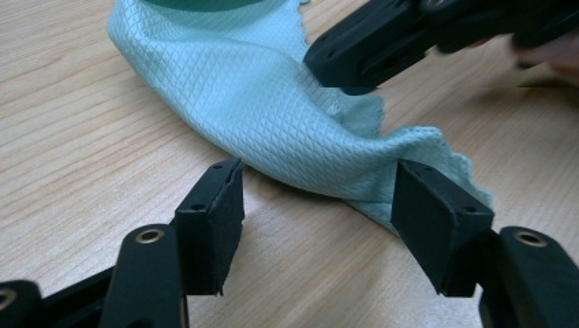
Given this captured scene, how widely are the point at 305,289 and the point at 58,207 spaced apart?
0.321ft

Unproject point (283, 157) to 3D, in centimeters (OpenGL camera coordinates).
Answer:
(-0.2, 0.2, -9.3)

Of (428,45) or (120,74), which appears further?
(120,74)

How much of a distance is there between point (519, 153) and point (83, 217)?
7.37 inches

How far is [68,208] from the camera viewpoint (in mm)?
112

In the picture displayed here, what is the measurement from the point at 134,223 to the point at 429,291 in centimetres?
10.9

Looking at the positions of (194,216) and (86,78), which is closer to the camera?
(194,216)

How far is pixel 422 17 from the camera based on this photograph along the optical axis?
91mm

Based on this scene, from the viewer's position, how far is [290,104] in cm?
9.5

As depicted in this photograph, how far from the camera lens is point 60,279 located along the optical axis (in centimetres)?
9.9

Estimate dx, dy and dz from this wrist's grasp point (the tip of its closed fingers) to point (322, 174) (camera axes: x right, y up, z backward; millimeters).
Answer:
(1, 4, 21)

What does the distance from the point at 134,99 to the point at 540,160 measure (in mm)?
192

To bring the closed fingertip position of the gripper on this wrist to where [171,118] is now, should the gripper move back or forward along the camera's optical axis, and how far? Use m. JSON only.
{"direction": "forward", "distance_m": 0.023}

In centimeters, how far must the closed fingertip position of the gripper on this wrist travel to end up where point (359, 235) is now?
2.6

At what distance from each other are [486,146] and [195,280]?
5.41 inches

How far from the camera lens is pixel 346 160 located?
0.087 metres

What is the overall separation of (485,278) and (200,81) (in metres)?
0.110

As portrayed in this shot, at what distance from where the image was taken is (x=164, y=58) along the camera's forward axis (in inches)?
4.54

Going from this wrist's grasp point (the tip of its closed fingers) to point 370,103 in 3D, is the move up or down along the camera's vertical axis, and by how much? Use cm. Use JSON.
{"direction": "up", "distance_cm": 3.0}

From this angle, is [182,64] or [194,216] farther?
[182,64]

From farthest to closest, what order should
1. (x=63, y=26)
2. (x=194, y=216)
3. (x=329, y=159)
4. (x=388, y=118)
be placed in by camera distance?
(x=63, y=26) → (x=388, y=118) → (x=329, y=159) → (x=194, y=216)

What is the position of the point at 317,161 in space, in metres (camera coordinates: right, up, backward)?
(0.008, 0.001, -0.090)

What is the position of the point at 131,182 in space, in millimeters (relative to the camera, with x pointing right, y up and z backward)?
(-64, -7, -119)

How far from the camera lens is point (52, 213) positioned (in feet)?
0.362

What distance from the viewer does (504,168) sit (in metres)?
0.131

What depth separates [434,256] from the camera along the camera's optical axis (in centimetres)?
7.0

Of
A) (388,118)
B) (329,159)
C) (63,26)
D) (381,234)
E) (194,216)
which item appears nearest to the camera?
(194,216)
